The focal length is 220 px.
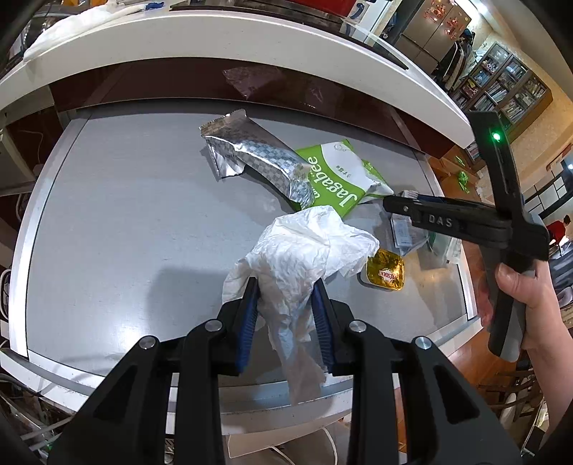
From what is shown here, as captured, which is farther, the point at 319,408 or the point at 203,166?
the point at 203,166

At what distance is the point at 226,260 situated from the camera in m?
0.157

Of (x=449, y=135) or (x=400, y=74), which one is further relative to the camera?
(x=449, y=135)

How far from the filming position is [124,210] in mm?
144

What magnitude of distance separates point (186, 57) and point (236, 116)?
8.1 cm

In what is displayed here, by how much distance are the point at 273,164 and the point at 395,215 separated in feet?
0.496

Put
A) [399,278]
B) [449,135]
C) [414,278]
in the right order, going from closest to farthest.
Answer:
1. [399,278]
2. [414,278]
3. [449,135]

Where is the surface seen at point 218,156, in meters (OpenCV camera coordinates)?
(-0.056, -0.067, 0.176)

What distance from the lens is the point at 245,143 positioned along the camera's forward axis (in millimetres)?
169

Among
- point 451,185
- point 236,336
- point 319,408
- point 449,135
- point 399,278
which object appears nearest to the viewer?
point 236,336

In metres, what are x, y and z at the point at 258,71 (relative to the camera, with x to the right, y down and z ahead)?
(-0.024, -0.156, 0.167)

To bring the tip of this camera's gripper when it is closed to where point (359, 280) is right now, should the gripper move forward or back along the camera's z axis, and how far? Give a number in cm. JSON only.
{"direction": "forward", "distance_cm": 5.3}

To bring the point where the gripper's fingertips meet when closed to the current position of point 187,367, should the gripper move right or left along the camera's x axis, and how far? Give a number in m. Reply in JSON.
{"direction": "left", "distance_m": 0.030}

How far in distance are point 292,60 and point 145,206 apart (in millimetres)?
180

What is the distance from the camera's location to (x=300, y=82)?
0.603 feet

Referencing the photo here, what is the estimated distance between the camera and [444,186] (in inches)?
69.82

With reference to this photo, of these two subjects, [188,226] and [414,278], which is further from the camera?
[414,278]

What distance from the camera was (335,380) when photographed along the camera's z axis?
139mm

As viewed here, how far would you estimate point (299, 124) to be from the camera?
0.815 ft

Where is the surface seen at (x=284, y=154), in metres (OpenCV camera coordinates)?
(0.000, -0.067, 0.177)

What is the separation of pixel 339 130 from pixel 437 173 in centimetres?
196.4

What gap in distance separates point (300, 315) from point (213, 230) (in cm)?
9.5

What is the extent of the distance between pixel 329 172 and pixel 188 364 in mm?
199

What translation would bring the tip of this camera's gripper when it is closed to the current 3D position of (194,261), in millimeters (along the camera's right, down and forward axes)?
(-64, -15, 18)

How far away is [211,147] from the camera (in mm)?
171

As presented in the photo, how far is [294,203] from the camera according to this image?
0.185 meters

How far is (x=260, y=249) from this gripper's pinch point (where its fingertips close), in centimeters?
3.5
